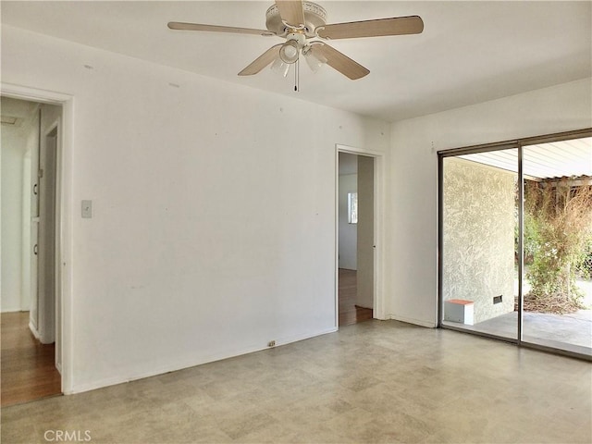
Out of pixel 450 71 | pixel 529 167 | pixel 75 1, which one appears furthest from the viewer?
pixel 529 167

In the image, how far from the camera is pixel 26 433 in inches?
87.5

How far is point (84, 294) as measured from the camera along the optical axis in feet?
9.30

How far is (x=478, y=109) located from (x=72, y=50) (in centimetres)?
390

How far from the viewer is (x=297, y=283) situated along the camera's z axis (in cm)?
407

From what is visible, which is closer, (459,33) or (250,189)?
(459,33)

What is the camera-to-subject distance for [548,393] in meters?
2.80

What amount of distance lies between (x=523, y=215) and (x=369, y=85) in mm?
2110

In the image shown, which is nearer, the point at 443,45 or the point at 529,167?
the point at 443,45

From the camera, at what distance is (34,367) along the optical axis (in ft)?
10.6

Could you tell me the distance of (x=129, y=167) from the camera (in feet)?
9.91

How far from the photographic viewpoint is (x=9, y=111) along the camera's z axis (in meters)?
4.41

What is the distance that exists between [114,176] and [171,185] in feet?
1.47

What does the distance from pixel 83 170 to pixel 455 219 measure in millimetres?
4080

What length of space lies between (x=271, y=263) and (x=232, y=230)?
0.56 m

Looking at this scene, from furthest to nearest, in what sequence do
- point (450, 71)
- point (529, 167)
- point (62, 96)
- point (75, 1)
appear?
point (529, 167)
point (450, 71)
point (62, 96)
point (75, 1)

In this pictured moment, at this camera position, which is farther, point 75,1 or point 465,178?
point 465,178

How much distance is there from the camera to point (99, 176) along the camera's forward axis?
9.47 ft

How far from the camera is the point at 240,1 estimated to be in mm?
2240

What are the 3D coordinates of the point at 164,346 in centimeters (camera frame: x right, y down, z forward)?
(-109, 103, 318)

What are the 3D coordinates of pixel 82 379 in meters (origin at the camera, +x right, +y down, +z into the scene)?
(-1.55, 1.15, 2.80)

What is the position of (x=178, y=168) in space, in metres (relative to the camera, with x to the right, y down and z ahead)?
(-1.00, -0.45, 3.27)

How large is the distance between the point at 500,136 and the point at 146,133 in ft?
11.5
